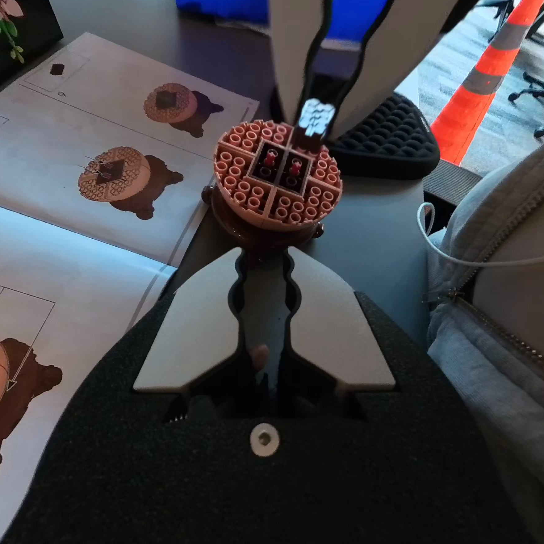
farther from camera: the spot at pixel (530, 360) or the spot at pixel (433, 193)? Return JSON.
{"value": "spot at pixel (433, 193)"}
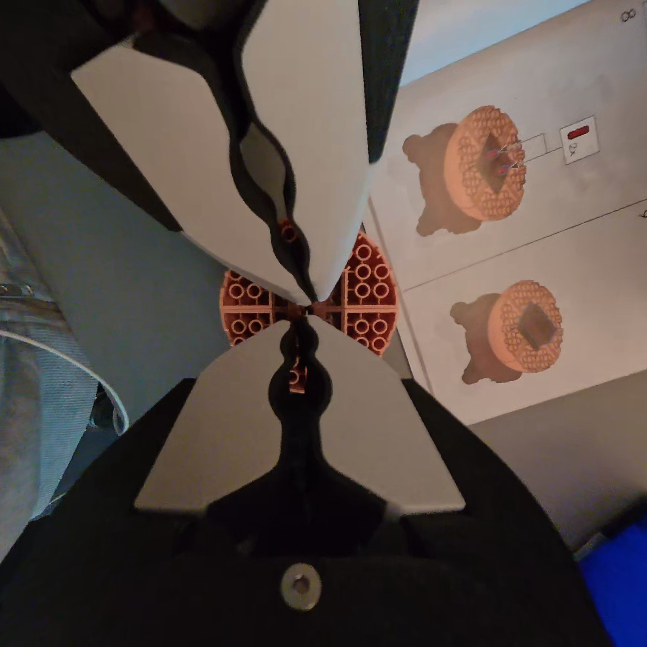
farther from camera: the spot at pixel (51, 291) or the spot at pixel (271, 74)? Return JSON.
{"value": "spot at pixel (51, 291)"}
